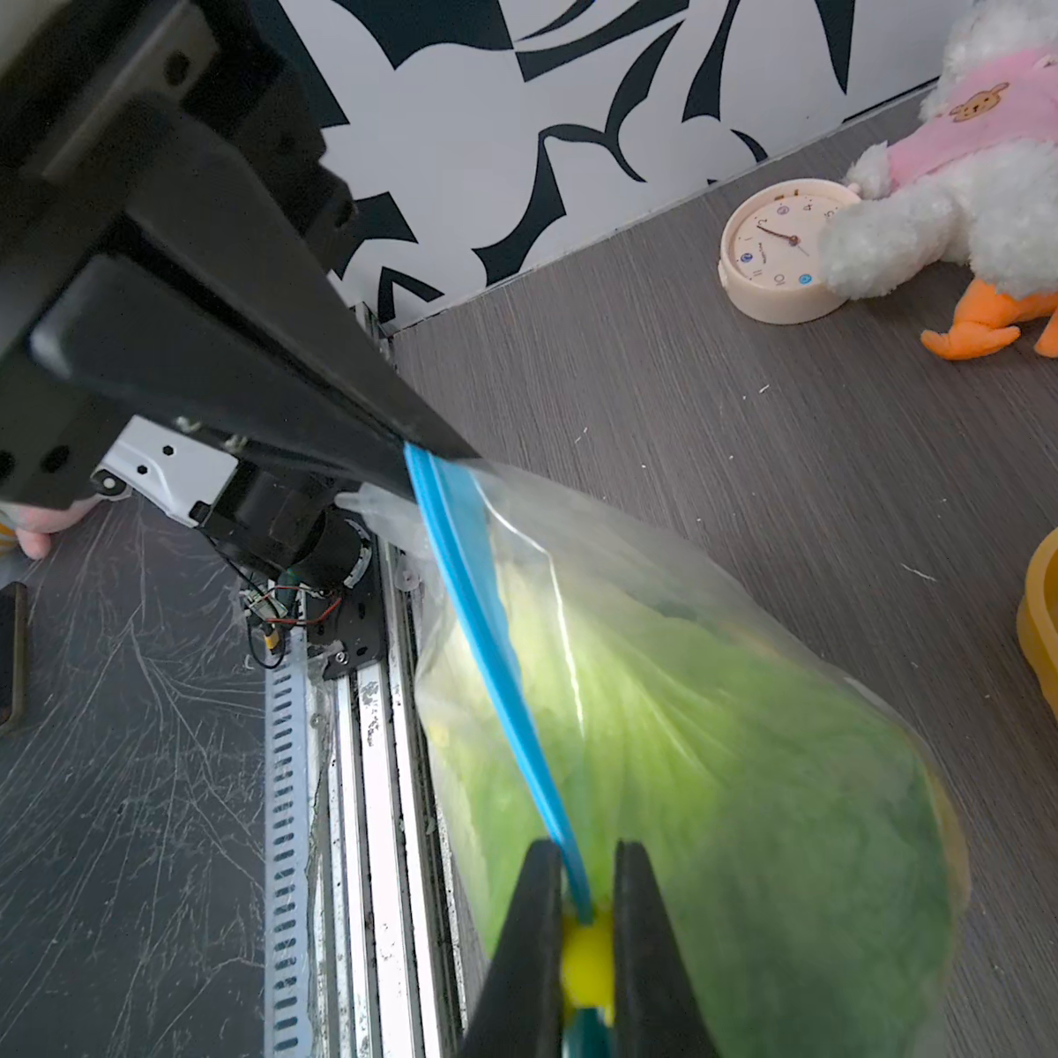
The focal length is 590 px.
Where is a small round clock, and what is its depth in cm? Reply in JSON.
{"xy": [771, 240], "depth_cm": 52.3}
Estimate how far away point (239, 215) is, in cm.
10.7
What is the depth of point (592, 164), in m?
0.637
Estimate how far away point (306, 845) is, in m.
0.446
